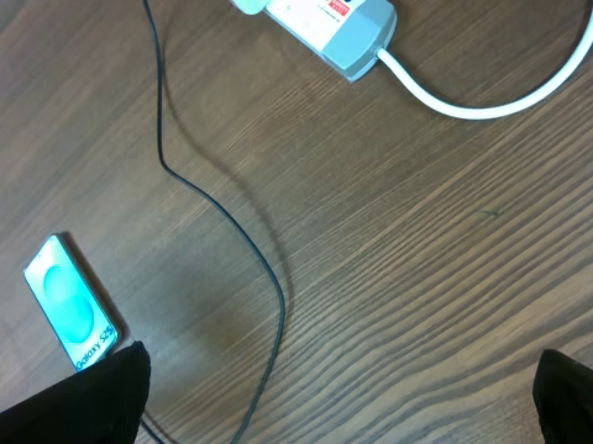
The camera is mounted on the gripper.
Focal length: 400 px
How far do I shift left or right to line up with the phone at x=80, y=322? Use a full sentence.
The left/right gap between the gripper fingers and the phone at x=80, y=322 measures 27.1 cm to the left.
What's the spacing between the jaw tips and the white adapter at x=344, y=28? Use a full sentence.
The white adapter at x=344, y=28 is located 29.5 cm from the end effector's fingertips.
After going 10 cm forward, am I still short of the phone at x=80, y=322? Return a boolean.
true
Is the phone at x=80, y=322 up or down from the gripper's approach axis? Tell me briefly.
Go down.
